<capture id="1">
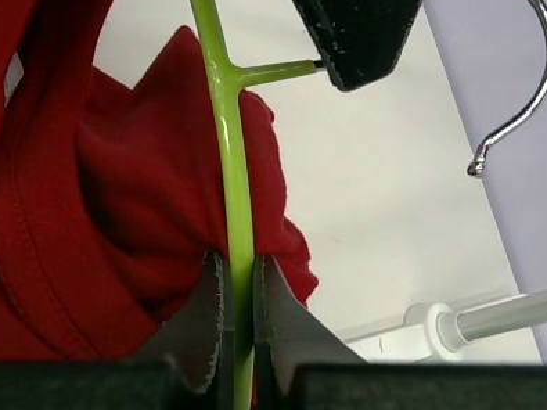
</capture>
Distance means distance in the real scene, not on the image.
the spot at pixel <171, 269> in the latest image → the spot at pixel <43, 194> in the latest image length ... 4 centimeters
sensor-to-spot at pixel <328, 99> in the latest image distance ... 54 centimeters
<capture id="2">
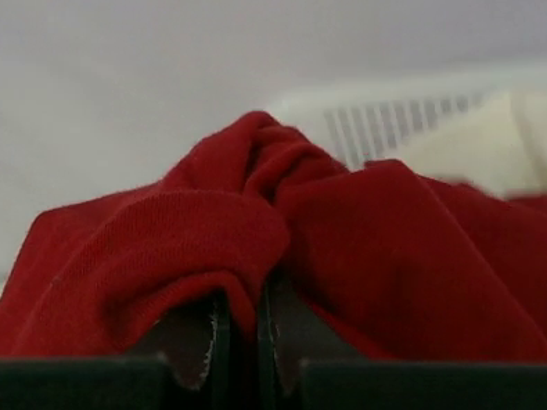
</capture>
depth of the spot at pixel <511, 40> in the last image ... 40 centimeters
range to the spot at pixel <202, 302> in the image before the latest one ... 10 centimeters
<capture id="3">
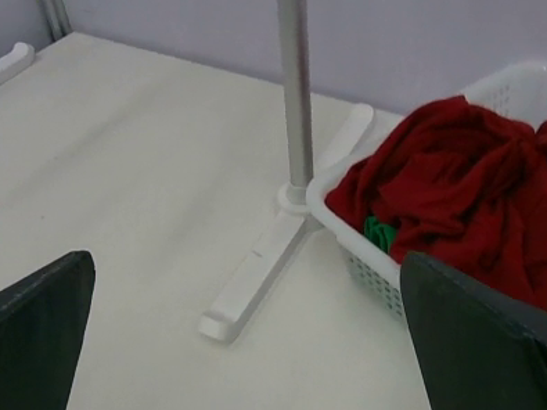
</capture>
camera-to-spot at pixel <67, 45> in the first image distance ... 16 centimeters
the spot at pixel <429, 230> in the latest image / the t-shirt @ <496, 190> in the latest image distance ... 6 centimeters
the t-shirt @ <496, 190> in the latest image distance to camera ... 40 centimeters
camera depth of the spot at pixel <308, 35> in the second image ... 37 centimeters
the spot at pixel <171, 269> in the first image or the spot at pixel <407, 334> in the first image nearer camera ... the spot at pixel <171, 269> in the first image
